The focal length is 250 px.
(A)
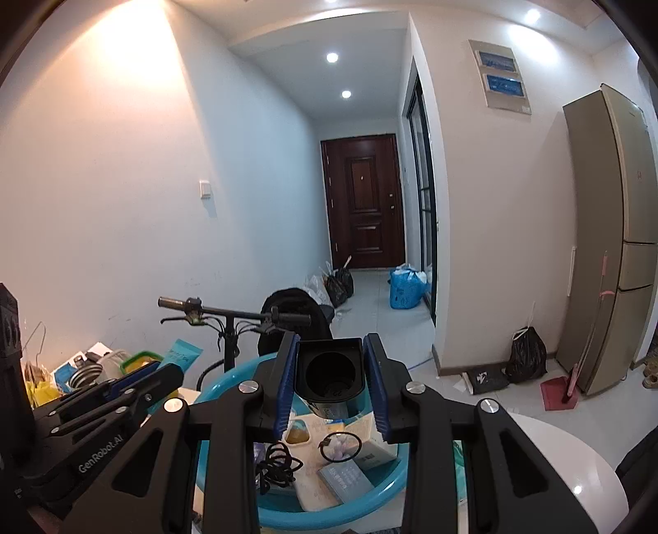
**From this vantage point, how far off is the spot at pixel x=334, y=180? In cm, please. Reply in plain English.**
About 383.9 cm from the camera.

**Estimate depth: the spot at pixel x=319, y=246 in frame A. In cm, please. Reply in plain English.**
It's roughly 343.3 cm from the lens.

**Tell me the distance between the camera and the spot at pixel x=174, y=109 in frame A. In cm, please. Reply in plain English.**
86.4 cm, roughly.

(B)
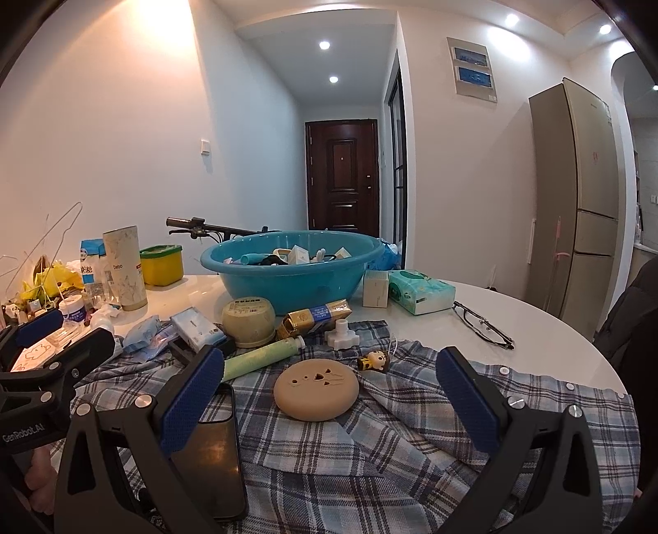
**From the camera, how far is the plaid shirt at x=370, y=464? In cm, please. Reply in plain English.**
Depth: 14.5 cm.

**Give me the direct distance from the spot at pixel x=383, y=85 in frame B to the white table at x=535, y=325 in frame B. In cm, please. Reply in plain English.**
It comes to 341.2 cm.

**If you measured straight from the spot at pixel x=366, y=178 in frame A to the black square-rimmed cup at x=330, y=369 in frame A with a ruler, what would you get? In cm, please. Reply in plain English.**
Roughly 398.0 cm.

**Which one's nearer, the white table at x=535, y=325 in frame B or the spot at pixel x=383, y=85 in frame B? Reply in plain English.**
The white table at x=535, y=325 in frame B is the nearer one.

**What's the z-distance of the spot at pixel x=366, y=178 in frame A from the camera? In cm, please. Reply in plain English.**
Close to 373.2 cm.

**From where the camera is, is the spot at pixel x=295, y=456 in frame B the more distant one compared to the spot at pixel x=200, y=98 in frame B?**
No

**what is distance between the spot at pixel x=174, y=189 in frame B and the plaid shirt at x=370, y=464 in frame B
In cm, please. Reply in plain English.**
About 135.2 cm.

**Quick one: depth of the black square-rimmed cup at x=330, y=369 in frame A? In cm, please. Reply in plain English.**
That's 11.7 cm.

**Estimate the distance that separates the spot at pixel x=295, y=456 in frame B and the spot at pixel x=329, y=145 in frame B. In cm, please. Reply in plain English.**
Roughly 431.7 cm.

